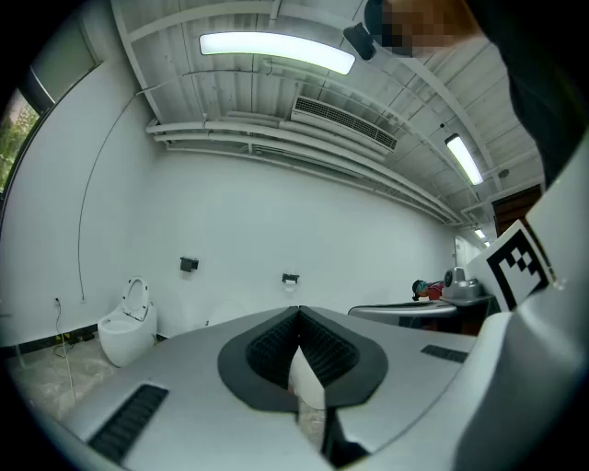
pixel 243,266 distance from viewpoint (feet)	4.7
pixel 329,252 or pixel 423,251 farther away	pixel 423,251
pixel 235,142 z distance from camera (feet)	5.4
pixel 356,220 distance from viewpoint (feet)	6.1
